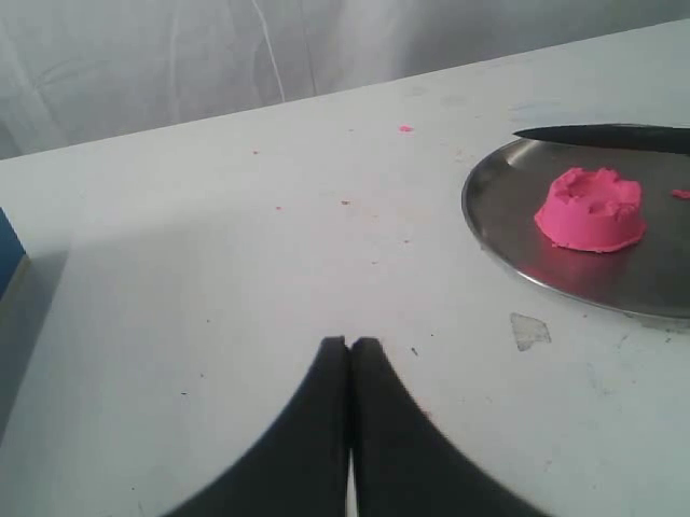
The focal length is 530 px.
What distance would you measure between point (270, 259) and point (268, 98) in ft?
1.405

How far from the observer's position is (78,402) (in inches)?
12.95

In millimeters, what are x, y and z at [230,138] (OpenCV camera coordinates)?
(-139, -118, 653)

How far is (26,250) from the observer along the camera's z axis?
491mm

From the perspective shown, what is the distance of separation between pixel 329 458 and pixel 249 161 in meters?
0.540

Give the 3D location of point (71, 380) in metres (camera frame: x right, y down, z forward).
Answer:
(-0.175, 0.094, 0.345)

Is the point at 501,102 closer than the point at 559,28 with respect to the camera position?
Yes

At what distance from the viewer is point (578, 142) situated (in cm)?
50.0

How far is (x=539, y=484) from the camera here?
245 millimetres

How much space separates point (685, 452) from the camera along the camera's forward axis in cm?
24.8

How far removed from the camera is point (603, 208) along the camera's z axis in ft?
1.225

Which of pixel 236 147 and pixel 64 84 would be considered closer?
pixel 236 147

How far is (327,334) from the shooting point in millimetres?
346

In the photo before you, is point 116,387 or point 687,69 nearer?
point 116,387

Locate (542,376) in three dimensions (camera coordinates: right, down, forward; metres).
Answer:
(0.110, 0.078, 0.295)

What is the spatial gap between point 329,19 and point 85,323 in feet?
1.730

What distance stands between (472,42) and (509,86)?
5.80 inches

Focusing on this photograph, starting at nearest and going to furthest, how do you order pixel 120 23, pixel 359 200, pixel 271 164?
pixel 359 200
pixel 271 164
pixel 120 23

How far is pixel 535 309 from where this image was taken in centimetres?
33.8

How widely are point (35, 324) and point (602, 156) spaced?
1.604ft

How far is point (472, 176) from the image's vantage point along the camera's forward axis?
18.15 inches

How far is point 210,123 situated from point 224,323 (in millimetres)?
409

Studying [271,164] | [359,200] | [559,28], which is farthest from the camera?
[559,28]
